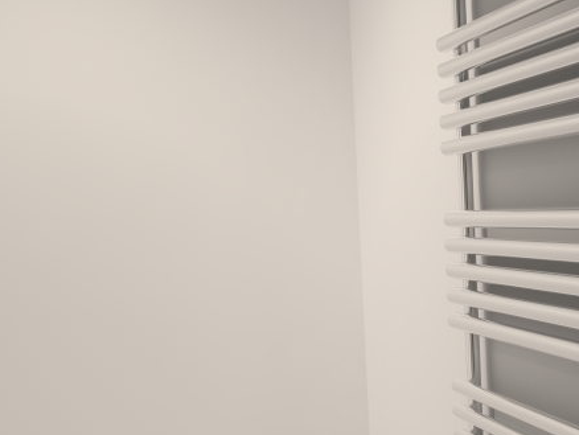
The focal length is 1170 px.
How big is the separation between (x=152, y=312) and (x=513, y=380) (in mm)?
870

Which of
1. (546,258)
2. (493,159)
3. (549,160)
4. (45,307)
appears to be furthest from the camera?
(45,307)

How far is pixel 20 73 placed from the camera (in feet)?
7.02

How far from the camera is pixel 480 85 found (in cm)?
144

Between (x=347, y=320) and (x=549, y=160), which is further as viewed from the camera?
(x=347, y=320)

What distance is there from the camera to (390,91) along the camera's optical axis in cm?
201

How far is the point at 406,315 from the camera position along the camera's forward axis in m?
1.98

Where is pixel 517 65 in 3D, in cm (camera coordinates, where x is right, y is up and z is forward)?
(25, 17, 132)

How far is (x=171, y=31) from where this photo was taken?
7.19ft

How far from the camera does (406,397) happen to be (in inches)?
78.6

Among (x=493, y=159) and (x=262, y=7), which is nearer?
(x=493, y=159)

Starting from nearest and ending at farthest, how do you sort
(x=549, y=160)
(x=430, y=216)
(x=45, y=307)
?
(x=549, y=160)
(x=430, y=216)
(x=45, y=307)

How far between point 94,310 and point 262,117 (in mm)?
479

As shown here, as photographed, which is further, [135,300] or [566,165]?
[135,300]

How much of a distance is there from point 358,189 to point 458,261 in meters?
0.57

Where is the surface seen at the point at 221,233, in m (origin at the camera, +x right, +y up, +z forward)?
(-0.13, -0.03, 2.21)

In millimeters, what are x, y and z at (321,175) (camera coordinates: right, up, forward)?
(62, 80, 2246)

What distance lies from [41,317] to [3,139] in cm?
33

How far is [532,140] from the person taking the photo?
1.30 metres

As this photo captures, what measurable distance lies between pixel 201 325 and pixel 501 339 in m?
0.90

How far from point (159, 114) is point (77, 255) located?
11.9 inches

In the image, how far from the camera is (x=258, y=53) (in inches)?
87.5

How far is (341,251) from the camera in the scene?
7.39ft
